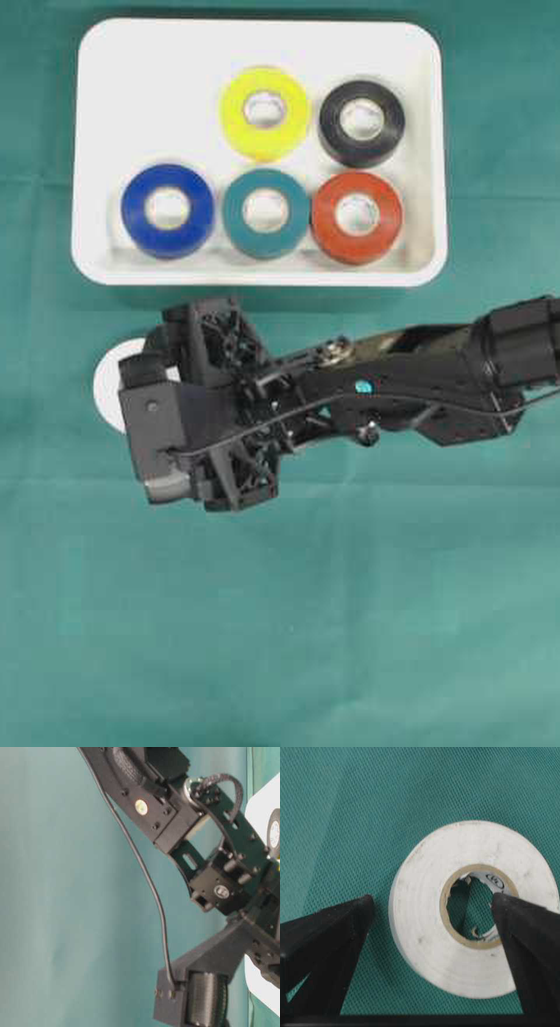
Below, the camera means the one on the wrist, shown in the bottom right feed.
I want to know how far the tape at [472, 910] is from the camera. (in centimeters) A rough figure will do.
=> Roughly 18 cm.
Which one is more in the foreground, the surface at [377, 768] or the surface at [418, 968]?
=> The surface at [418, 968].
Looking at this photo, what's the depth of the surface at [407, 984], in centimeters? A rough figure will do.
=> Roughly 17 cm.
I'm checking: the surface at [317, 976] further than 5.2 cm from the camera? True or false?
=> True.
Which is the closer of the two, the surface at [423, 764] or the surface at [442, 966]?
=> The surface at [442, 966].
